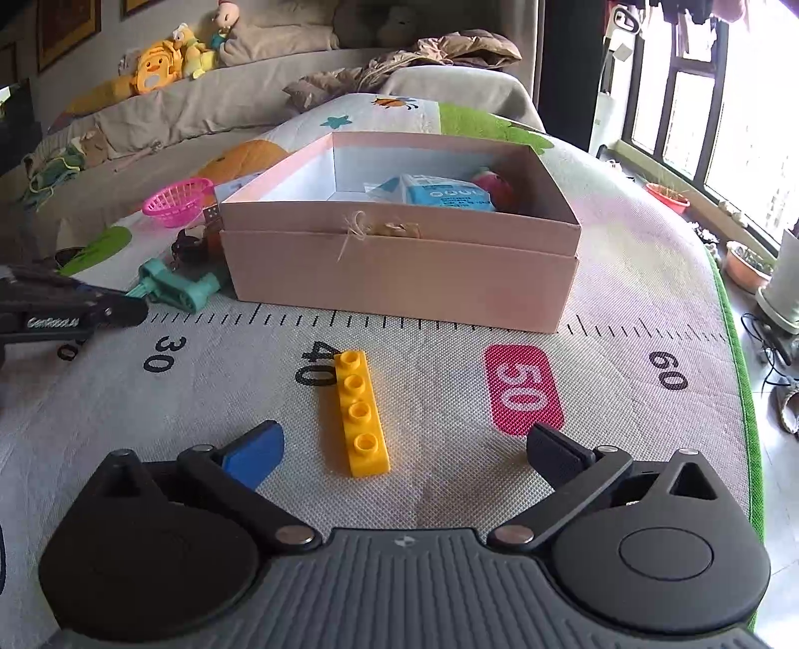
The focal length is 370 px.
To reach the pink box located at (x=400, y=250), which vertical direction in the picture must the yellow brick located at (x=362, y=412) travel?
1) up 2) down
1
Imagine the robot picked up the yellow brick located at (x=362, y=412) and placed it at the blue packet. Would it have moved the object closer to the camera or farther from the camera?
1) farther 2) closer
1
vertically in the picture, does the blue packet go down or up to reach the yellow brick located at (x=362, y=412)?
1) up 2) down
2
Is the yellow brick located at (x=362, y=412) under 3 cm wide?
1) Yes 2) No
1
